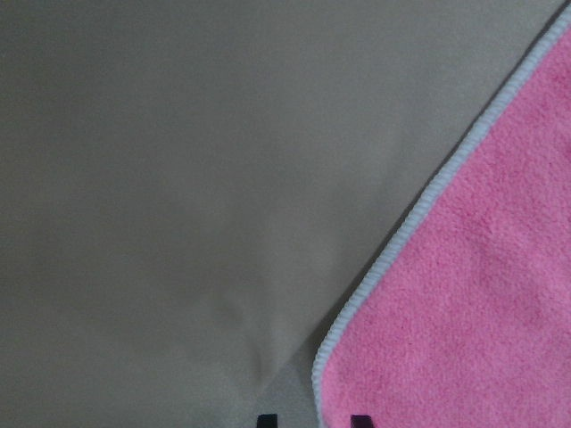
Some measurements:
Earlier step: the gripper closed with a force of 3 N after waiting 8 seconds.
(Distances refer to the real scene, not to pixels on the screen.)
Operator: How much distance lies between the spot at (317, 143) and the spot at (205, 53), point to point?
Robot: approx 6 cm
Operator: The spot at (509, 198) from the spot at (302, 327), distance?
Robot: Looks like 10 cm.
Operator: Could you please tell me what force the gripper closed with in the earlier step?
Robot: 3 N
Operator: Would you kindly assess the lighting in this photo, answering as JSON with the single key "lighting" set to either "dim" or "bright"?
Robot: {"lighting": "dim"}
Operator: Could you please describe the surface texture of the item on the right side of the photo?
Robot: Soft and fuzzy
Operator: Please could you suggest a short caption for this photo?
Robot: Pink cloth on a grey surface
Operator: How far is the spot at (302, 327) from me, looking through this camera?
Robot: About 17 cm from the camera.
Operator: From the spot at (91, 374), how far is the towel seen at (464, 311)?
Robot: I'd say 16 cm.
